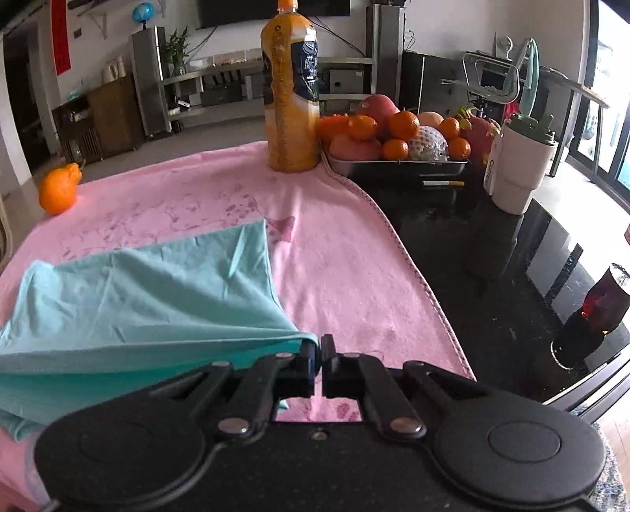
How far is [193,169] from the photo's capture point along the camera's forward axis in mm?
495

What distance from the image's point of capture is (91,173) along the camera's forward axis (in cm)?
163.8

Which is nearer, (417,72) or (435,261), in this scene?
(435,261)

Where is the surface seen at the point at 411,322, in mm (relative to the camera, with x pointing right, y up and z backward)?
(80, -44, -249)

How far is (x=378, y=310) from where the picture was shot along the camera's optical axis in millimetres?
259

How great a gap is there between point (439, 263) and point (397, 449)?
0.932ft

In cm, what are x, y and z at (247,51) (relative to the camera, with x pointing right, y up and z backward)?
(-56.6, 168.4, -170.7)

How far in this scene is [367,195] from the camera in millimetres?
384

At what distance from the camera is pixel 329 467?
45 millimetres

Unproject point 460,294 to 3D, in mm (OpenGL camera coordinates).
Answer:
(140, -22, -272)

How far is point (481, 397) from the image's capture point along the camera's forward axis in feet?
0.201

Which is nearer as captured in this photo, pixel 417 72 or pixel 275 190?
pixel 275 190

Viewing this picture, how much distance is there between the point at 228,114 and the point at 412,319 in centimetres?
236.9

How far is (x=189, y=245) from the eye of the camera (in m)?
0.310

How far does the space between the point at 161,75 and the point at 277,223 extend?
2.232 meters

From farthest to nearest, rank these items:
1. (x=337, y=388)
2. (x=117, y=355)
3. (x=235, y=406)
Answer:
(x=117, y=355), (x=337, y=388), (x=235, y=406)

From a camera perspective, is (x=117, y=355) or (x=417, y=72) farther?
(x=417, y=72)

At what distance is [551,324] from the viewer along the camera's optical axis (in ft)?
0.790

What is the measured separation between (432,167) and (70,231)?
0.634 meters

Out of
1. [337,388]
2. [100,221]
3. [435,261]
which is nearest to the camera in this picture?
[337,388]

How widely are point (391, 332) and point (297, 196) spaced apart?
24.1 centimetres

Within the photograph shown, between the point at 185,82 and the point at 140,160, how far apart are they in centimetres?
74.3

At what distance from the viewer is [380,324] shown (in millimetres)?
249
